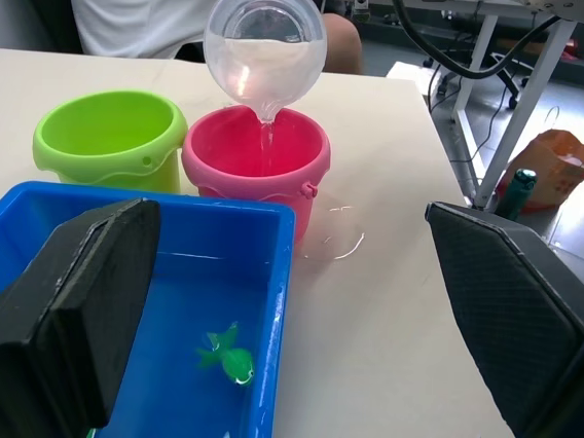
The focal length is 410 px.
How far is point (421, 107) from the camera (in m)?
0.582
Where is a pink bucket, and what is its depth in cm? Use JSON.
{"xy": [223, 154], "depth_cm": 35.1}
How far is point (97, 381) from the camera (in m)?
0.062
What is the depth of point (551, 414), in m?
0.060
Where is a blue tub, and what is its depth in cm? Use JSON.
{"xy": [223, 262], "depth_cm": 28.7}
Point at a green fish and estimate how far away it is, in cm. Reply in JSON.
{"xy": [236, 360], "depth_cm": 24.1}
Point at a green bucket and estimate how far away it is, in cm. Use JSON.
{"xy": [126, 155], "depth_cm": 29.3}
